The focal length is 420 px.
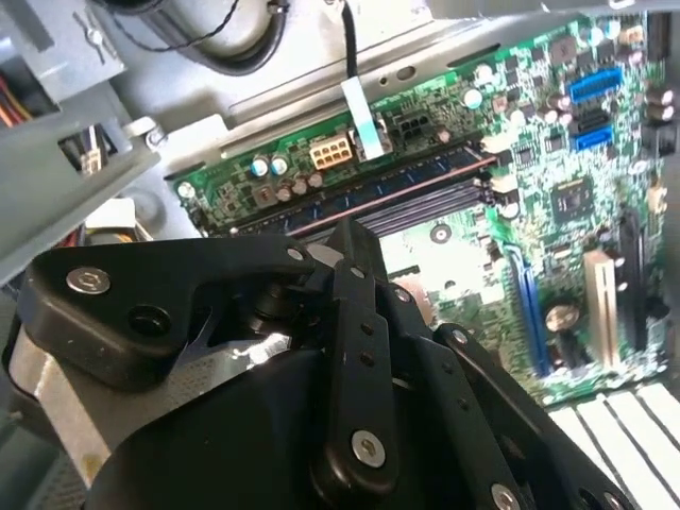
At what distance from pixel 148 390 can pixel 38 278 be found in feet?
0.080

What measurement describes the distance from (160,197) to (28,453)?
0.141 m

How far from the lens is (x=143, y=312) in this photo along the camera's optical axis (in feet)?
0.235

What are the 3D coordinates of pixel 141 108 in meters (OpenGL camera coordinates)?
(-0.100, 0.074, -0.212)

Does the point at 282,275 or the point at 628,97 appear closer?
the point at 282,275

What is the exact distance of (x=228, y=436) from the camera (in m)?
0.062

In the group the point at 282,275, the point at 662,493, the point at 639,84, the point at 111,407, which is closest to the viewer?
the point at 111,407

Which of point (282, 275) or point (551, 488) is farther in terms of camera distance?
point (282, 275)

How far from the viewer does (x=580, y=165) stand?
21.7 cm

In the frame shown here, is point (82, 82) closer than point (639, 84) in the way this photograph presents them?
Yes

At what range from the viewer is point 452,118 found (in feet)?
0.671

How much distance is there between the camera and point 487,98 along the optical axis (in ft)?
0.656

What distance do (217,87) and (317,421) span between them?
188 mm

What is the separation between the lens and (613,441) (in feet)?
0.886

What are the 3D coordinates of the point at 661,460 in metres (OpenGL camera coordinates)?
(0.194, -0.124, -0.251)

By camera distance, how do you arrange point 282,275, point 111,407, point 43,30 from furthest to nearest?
point 43,30 → point 282,275 → point 111,407

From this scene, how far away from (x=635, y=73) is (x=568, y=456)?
19.2 cm

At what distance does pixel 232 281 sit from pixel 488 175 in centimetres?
16.0

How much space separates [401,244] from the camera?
9.36 inches

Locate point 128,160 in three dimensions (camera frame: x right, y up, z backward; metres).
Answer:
(-0.097, 0.043, -0.192)

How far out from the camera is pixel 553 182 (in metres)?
0.221

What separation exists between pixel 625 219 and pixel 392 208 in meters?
0.127

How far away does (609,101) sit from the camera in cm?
20.1
